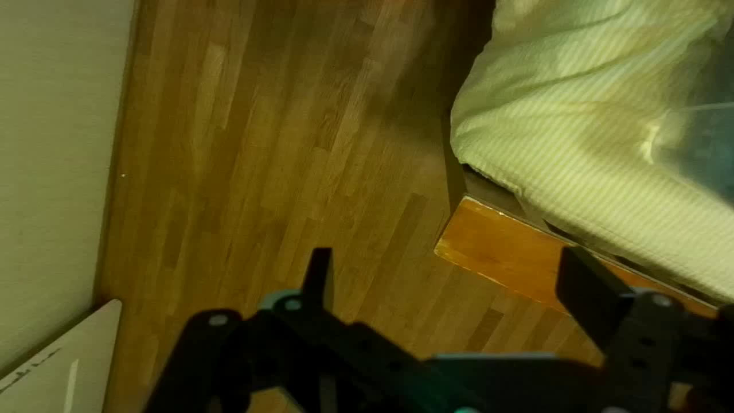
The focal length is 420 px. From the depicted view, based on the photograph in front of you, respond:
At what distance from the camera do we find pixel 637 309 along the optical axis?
0.364ft

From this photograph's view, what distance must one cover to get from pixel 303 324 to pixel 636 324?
0.263 feet

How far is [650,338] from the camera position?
3.64 inches

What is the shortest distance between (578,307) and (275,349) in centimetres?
10.2

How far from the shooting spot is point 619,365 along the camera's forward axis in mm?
84

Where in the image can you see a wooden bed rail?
(499,244)

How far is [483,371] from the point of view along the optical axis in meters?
0.092

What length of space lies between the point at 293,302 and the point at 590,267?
9.6 cm

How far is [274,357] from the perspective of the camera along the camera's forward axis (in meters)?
0.114

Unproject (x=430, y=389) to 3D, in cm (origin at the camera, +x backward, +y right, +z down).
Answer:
(-7.6, 1.1, 3.2)

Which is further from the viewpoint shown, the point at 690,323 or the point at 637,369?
the point at 690,323

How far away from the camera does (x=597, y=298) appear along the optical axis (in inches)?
5.24

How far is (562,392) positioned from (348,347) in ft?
0.146

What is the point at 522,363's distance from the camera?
9.5 centimetres

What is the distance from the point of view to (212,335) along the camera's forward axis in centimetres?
10.1

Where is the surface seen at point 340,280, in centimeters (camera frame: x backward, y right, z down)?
(-104.8, -7.4, 17.6)
